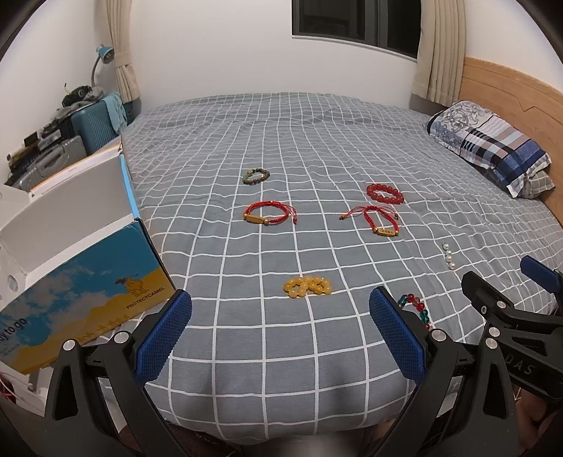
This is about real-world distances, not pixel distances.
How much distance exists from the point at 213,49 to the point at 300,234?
124.2 centimetres

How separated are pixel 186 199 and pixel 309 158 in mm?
322

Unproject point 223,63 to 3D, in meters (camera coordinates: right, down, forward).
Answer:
(-0.329, -0.937, 0.958)

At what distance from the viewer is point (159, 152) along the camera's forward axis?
0.635 m

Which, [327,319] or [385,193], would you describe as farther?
[385,193]

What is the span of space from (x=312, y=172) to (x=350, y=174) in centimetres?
8.8

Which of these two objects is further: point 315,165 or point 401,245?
point 315,165

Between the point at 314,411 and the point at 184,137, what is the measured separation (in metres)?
0.888

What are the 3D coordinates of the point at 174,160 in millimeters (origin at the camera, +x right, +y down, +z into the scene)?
(-305, -195, 552)

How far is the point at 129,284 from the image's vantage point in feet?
0.601

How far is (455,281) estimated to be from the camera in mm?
248

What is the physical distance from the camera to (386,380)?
160 millimetres

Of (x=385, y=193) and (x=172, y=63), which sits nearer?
(x=385, y=193)

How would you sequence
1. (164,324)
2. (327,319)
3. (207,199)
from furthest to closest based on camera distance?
(207,199)
(327,319)
(164,324)

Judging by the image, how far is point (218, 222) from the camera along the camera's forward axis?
34.3cm

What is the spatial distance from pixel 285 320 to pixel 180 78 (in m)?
1.388

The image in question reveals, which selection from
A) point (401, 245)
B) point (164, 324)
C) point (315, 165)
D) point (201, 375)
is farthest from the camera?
point (315, 165)

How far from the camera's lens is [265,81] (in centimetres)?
105.0

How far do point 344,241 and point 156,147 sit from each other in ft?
2.417

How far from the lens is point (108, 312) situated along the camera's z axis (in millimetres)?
176

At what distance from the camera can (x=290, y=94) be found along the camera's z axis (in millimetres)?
1054

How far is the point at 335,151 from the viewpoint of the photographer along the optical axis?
2.004 ft

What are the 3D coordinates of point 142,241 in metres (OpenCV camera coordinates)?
(-0.129, 0.011, 0.175)
